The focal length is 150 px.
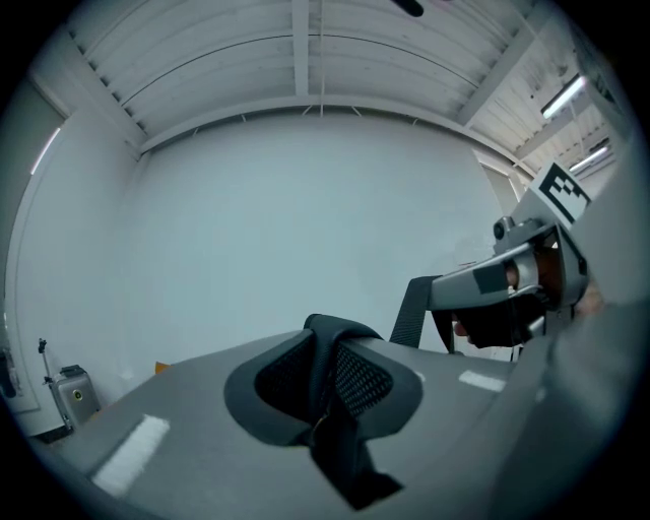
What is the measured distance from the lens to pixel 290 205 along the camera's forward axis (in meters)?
0.96

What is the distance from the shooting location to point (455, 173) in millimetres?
1147

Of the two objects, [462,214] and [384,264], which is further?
[462,214]

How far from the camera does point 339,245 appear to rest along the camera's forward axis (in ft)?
3.02

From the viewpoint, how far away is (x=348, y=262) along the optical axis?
2.966ft

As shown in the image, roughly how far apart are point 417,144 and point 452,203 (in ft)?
2.29

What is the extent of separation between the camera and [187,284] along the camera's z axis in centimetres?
79.8

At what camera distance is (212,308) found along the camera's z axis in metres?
0.79

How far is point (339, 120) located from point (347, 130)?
180 millimetres

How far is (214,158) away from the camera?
1021 mm

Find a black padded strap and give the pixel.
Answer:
[341, 354]

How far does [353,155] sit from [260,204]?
817 mm

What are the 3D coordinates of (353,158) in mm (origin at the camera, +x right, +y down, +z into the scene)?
(230, -783, 1070)

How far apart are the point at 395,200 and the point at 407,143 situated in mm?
765

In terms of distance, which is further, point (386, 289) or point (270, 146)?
point (270, 146)

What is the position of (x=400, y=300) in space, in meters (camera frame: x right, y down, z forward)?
(0.470, 0.261, 0.872)

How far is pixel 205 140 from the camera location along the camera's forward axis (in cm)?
107.0
